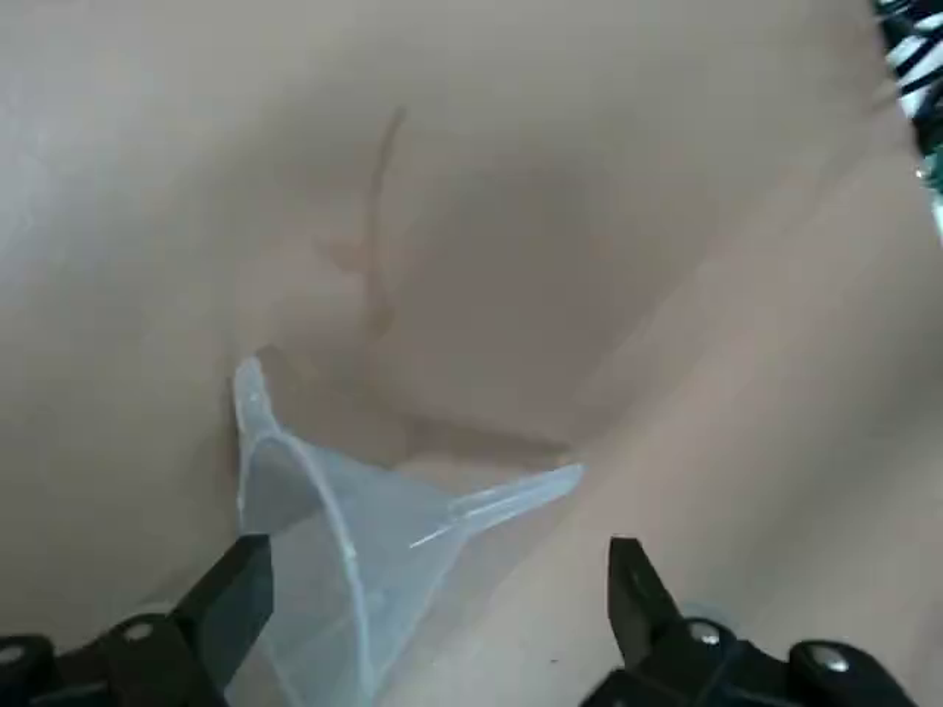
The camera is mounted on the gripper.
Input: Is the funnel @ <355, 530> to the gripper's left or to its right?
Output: left
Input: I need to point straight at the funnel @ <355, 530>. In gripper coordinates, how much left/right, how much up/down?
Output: left by 38 mm / down by 21 mm
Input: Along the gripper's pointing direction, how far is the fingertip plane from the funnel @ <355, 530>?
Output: 58 mm
